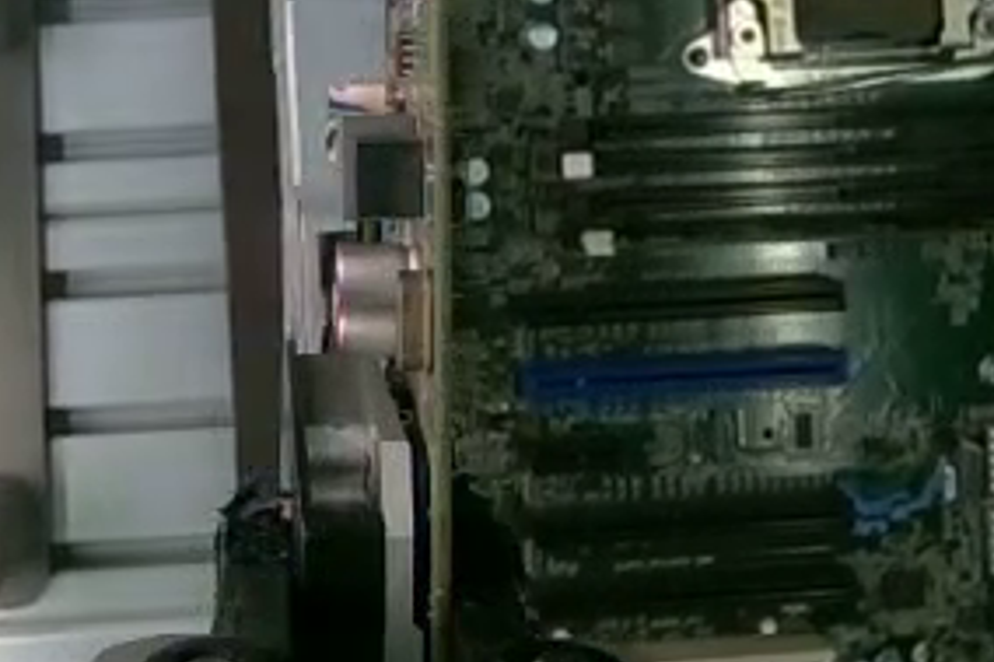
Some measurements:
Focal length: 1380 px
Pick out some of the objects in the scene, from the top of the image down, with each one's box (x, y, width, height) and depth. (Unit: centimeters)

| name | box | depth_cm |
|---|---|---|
| blue plastic part | [518, 347, 332, 59] | 38.4 |
| blue plastic part | [836, 462, 120, 77] | 38.1 |

